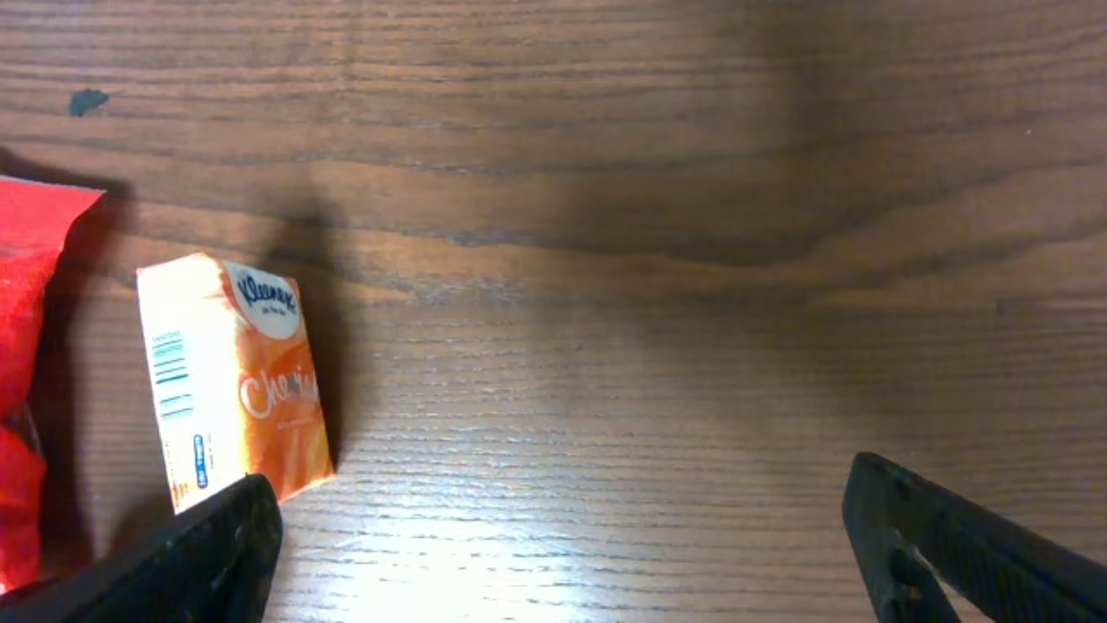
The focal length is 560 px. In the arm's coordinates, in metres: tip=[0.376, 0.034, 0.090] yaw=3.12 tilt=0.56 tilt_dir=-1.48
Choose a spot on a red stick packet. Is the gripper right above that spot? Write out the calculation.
Red stick packet: at (40, 206)
Where the gripper would land: (569, 448)
Error right in the image ≈ -0.184 m
Error up in the image ≈ 0.081 m
Image right, in the arm's axes = (cos(yaw), sin(yaw)) = (cos(3.12), sin(3.12)) = (-1.000, 0.022)
Image up, in the arm's axes = (-sin(yaw), cos(yaw)) = (-0.022, -1.000)
Move = error right * image right + error up * image up = -0.184 * (-1.000, 0.022) + 0.081 * (-0.022, -1.000) = (0.182, -0.085) m
Goal = tip + move = (0.376, 0.034) + (0.182, -0.085) = (0.558, -0.051) m
Distance to move = sqrt(0.182^2 + (-0.085)^2) = 0.201 m
Lined up (within 0.02 m)? 0.201 >= 0.02, so no
